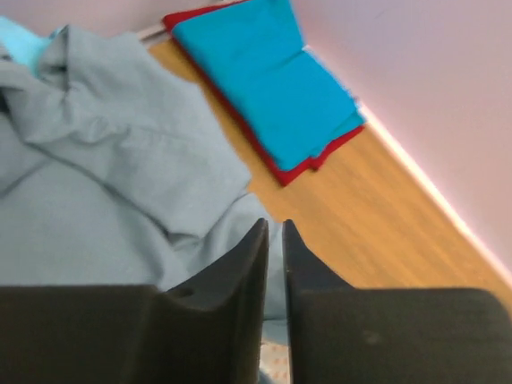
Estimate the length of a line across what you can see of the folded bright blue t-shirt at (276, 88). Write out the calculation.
True size ~ 23.1 cm
Edges: (226, 7), (317, 155)
Size in the image = sqrt((317 - 226)**2 + (155 - 7)**2) = 174 px
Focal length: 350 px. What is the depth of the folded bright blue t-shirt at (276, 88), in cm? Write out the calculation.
Distance = focal length * true size / size in the image = 350 * 23.1 / 174 = 46.5 cm
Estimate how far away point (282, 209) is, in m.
0.428
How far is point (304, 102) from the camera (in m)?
0.496
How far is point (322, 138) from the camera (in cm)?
49.1
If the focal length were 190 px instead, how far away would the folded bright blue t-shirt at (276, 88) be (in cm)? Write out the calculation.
Distance = focal length * true size / size in the image = 190 * 23.1 / 174 = 25.2 cm
